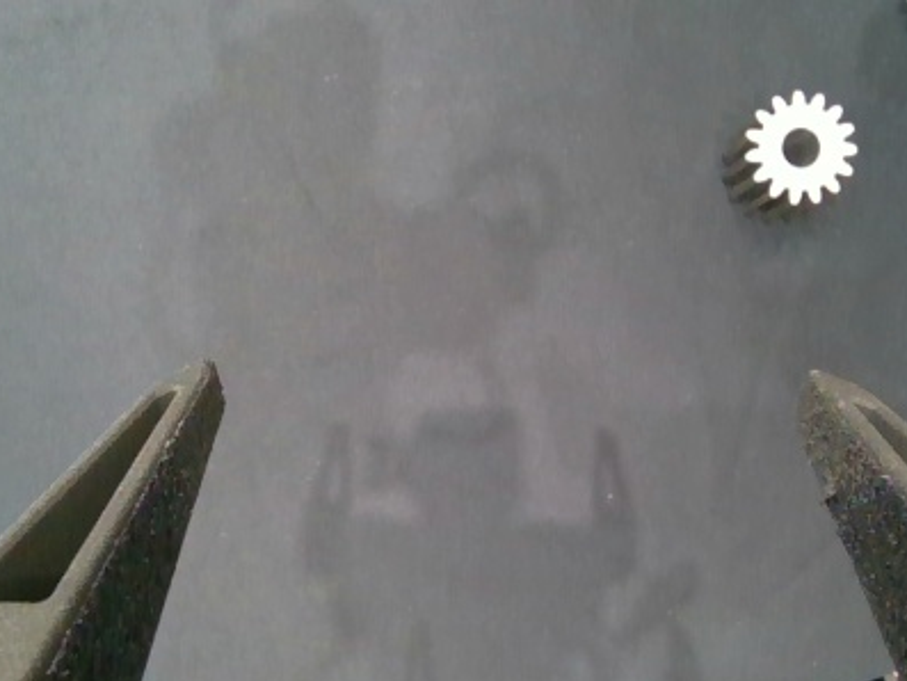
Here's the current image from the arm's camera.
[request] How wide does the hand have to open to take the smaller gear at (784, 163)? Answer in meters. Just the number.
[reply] 0.040
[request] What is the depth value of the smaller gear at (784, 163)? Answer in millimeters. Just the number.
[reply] 280
